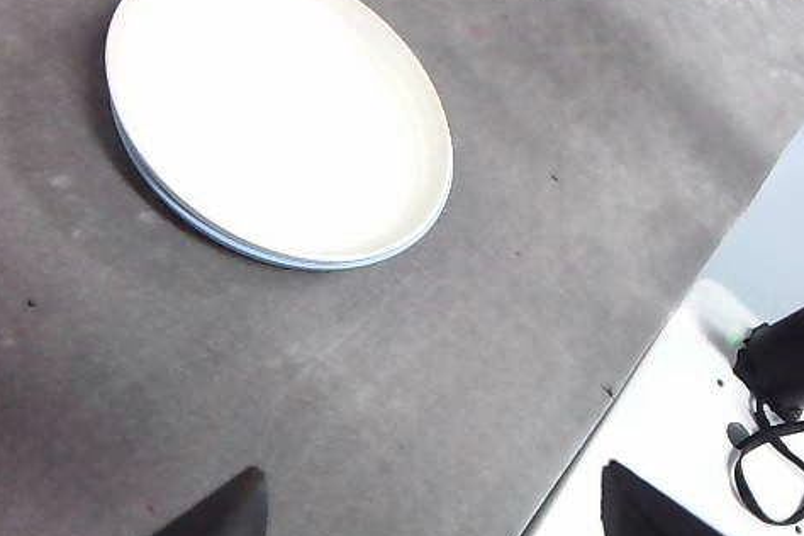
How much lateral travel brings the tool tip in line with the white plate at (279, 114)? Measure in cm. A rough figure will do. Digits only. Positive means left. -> +10
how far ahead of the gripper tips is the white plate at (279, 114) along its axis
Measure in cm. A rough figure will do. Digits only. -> 37
